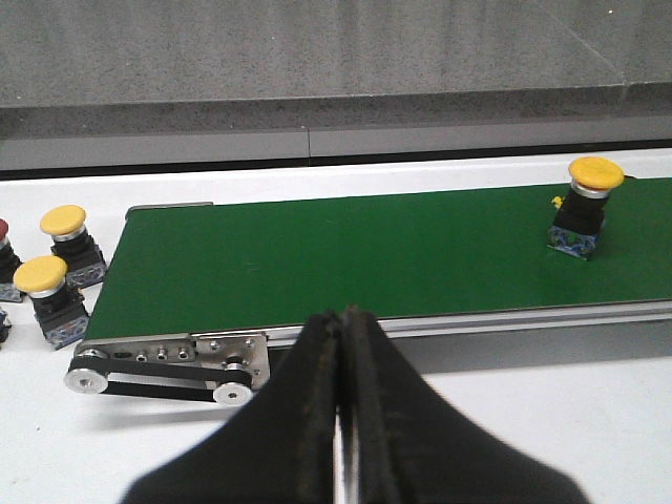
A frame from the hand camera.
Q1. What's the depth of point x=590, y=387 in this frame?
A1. 406 millimetres

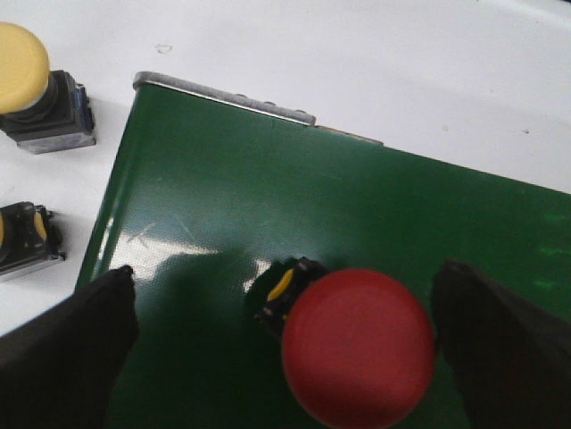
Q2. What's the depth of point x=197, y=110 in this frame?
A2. 188 millimetres

